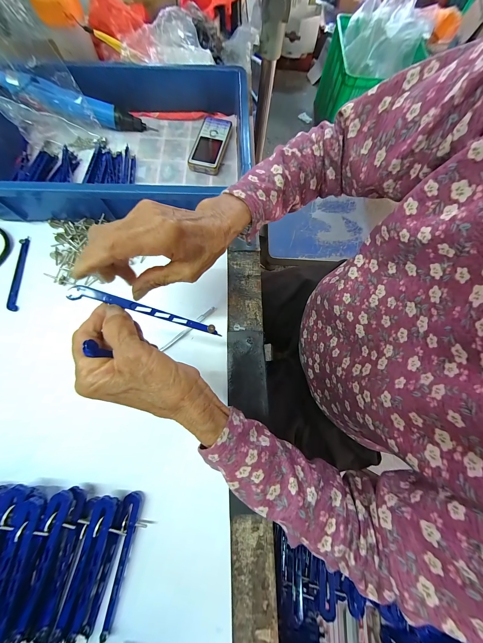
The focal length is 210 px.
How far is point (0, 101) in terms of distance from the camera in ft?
1.161

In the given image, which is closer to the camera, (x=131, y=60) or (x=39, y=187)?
(x=39, y=187)

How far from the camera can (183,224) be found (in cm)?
16.5

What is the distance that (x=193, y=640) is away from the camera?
0.688 ft

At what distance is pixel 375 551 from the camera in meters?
0.164

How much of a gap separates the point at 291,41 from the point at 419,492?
285.9 cm

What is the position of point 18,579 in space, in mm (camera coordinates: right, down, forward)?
(-212, 245, 202)

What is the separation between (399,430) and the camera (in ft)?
0.598

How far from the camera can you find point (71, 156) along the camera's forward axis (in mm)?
392

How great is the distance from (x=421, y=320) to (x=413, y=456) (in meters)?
0.112

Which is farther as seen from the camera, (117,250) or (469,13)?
(469,13)

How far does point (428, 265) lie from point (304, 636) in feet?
1.866

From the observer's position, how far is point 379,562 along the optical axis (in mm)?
159

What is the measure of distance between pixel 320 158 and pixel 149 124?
393mm

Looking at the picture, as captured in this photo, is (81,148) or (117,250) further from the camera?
(81,148)

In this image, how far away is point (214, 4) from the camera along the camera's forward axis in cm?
51.5

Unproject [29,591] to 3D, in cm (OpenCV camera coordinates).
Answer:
(-20.3, 25.9, 20.5)

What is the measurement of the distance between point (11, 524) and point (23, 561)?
3.6cm

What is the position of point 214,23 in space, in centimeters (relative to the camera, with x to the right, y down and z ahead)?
(-6.5, -71.4, 50.9)

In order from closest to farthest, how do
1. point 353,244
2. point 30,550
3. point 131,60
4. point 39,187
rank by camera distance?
point 30,550
point 39,187
point 131,60
point 353,244

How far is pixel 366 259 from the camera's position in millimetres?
244

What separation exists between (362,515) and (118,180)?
1.832 ft

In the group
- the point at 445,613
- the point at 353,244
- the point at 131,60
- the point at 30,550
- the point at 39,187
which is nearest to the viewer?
the point at 445,613
